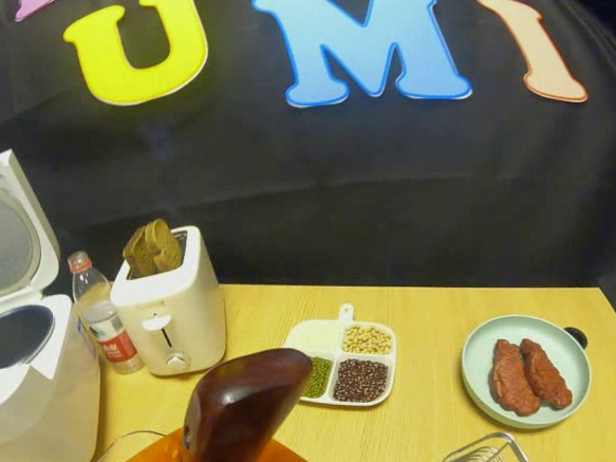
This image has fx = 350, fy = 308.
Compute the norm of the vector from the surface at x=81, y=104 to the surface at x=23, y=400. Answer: roughly 67.7 cm
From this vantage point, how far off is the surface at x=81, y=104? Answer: 57.2 cm.
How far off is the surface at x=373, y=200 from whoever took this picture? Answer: Looks like 64.5 cm.
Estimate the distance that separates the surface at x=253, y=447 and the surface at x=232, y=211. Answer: Approximately 63.6 cm.
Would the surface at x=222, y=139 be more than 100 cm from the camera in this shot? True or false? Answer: false
